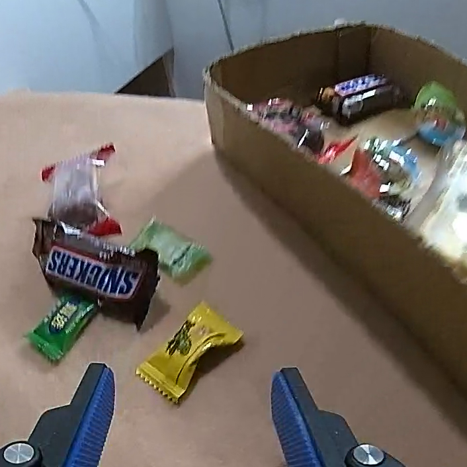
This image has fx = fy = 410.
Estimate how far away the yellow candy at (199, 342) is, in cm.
19.2
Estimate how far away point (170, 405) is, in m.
0.174
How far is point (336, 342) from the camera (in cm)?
17.8
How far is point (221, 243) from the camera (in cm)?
22.6
